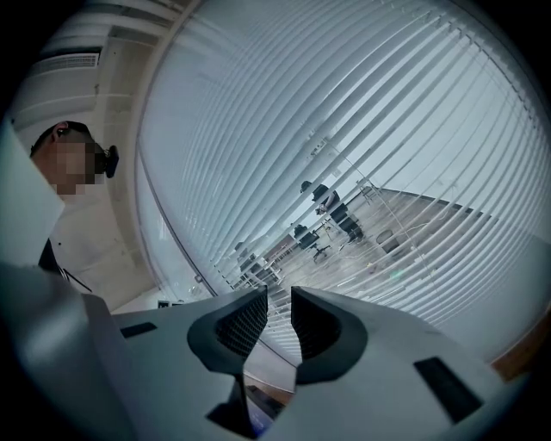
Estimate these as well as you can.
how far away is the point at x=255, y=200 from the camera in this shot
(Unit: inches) 9
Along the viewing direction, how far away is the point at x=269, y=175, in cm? 21
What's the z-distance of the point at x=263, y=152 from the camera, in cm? 20
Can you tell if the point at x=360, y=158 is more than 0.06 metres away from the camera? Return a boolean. True
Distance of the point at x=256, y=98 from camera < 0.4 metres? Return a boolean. True
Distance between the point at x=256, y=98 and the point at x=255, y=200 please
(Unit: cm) 19
